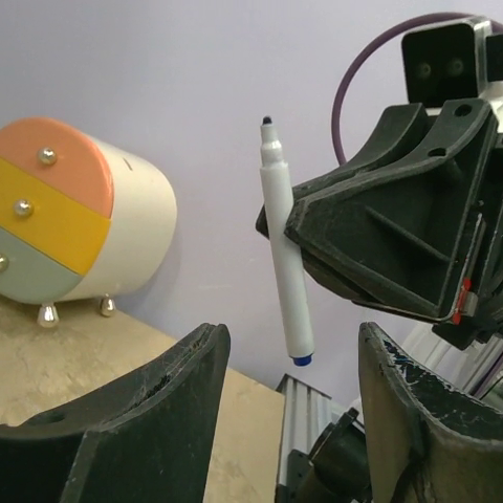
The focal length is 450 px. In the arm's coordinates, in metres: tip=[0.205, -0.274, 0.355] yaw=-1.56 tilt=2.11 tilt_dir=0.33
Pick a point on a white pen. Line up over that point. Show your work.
White pen: pixel (276, 168)
Going straight down, the gripper lands at: (292, 329)
Error right in the picture: about -0.028 m
Error up in the picture: about -0.004 m
Picture right, in the arm's axes = (cos(yaw), sin(yaw)) = (cos(-1.56), sin(-1.56)) = (0.011, -1.000)
Picture up, in the arm's axes = (-sin(yaw), cos(yaw)) = (1.000, 0.011)
Move = error right * picture right + error up * picture up = -0.028 * (0.011, -1.000) + (-0.004) * (1.000, 0.011) = (-0.004, 0.028) m
New position = tip + move = (0.205, -0.274) + (-0.004, 0.028) = (0.201, -0.246) m
Distance to move = sqrt((-0.004)^2 + 0.028^2) = 0.028 m
Already lined up (within 0.02 m)? 0.028 >= 0.02, so no
